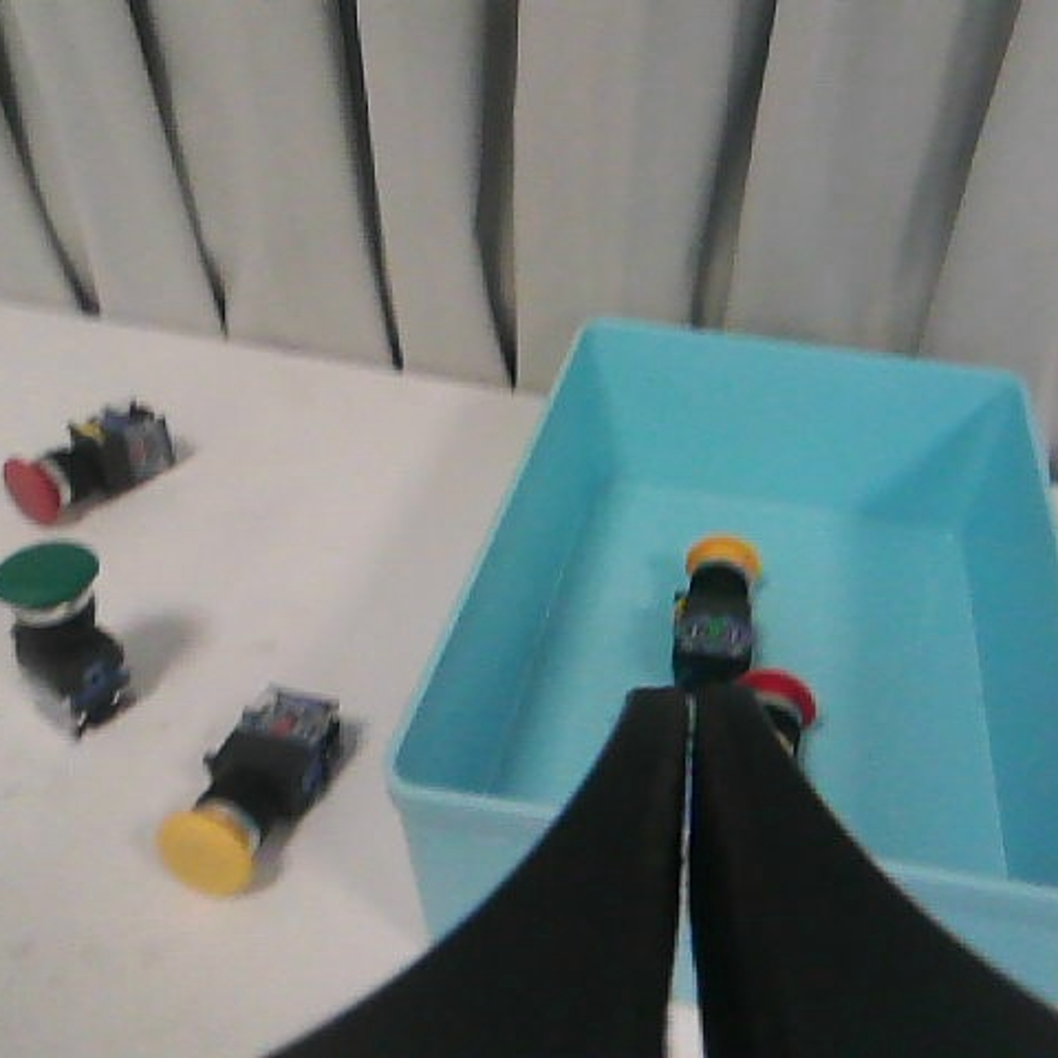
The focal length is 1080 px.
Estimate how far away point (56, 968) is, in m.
0.388
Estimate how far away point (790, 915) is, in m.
0.071
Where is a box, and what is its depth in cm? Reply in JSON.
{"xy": [884, 483], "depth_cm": 60.4}
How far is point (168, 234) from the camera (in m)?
0.666
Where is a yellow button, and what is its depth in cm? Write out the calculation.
Pixel: (203, 843)
Edge pixels: (174, 814), (245, 886)
Span in the image = √((245 − 174)² + (886 − 814)²) = 101 px
Actual span ≈ 3.8 cm
Depth = focal length × actual span / span in the image = 1080 × 3.8 / 101 = 40.6 cm
